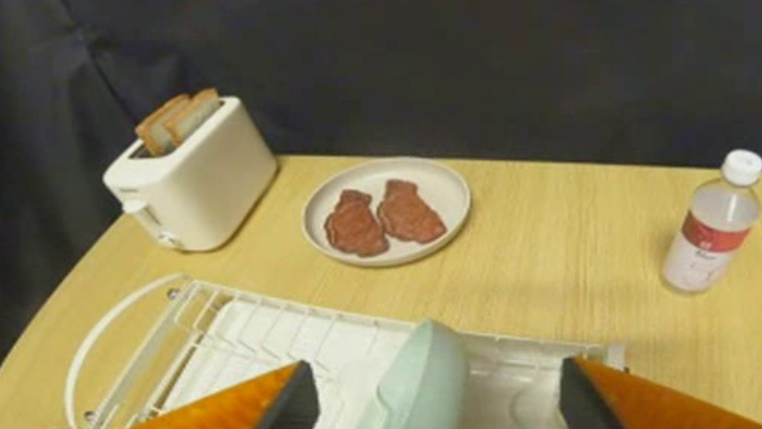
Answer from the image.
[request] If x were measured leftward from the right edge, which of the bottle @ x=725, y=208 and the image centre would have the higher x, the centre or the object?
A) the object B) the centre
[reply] B) the centre
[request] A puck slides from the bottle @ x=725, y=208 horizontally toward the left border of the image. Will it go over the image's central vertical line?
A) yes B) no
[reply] A) yes
